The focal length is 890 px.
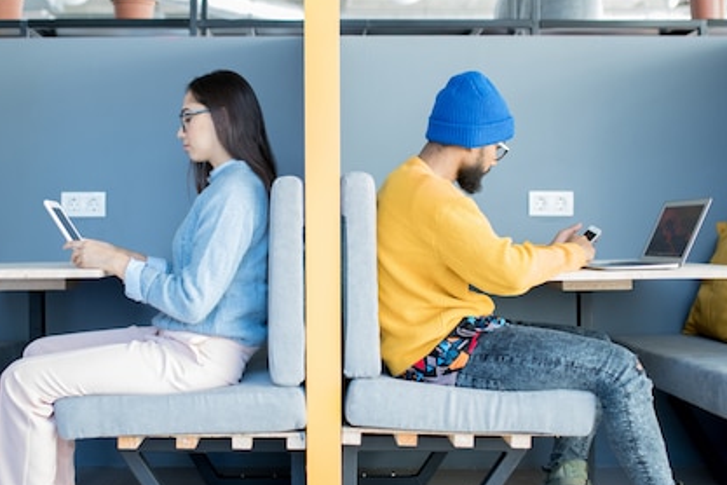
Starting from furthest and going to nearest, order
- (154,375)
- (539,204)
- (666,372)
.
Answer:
(539,204) > (666,372) > (154,375)

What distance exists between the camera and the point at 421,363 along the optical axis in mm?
2353

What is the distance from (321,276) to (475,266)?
15.4 inches

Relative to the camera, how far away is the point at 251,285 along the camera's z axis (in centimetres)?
239

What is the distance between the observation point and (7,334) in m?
3.34

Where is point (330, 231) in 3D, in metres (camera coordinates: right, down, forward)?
(-0.09, -0.03, 2.29)

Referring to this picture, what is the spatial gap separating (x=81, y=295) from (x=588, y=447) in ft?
6.29

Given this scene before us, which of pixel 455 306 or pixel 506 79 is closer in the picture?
pixel 455 306

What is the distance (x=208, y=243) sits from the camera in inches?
89.5

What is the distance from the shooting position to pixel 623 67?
352 centimetres

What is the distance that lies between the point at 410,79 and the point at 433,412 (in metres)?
1.56

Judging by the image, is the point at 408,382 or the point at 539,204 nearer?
the point at 408,382

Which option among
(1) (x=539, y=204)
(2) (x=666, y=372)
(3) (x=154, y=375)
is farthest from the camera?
(1) (x=539, y=204)

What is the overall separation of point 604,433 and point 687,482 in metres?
0.34

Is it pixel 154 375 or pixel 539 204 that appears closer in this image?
pixel 154 375

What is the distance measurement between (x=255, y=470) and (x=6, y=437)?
118cm

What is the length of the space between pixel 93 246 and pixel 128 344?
0.94ft

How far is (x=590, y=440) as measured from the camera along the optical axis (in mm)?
2670

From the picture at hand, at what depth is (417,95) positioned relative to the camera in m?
3.44

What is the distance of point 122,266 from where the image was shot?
236cm

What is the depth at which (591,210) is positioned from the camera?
349cm

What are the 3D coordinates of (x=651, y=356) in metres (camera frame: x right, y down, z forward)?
(0.95, 0.38, 3.02)

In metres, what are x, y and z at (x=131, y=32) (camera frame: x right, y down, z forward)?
(-1.24, -1.13, 4.67)
